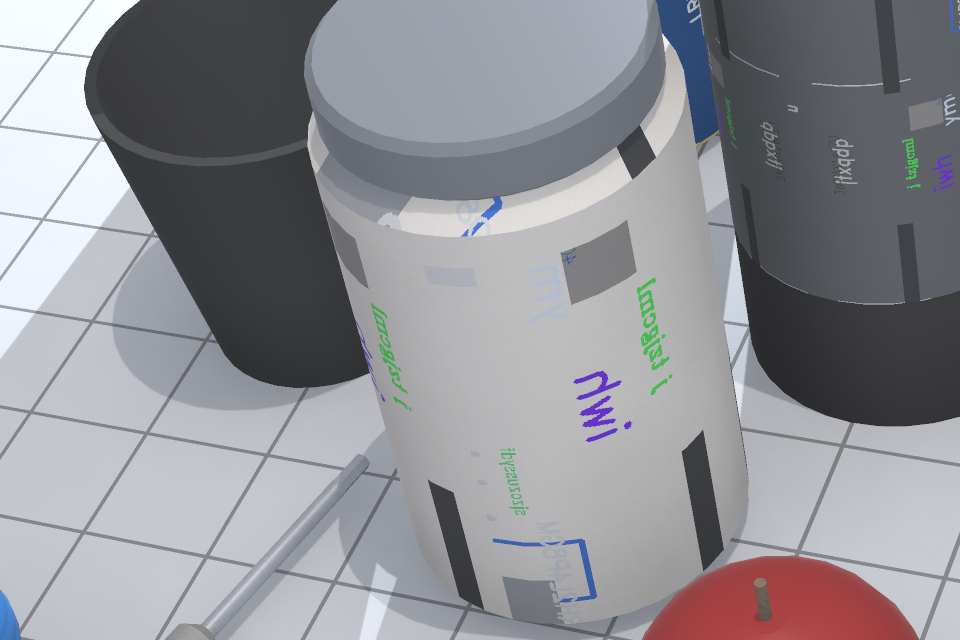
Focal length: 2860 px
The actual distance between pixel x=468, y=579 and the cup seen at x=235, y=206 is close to 104 mm.
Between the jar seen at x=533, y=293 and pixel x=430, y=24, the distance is 60 mm.
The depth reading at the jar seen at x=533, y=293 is 576 mm.
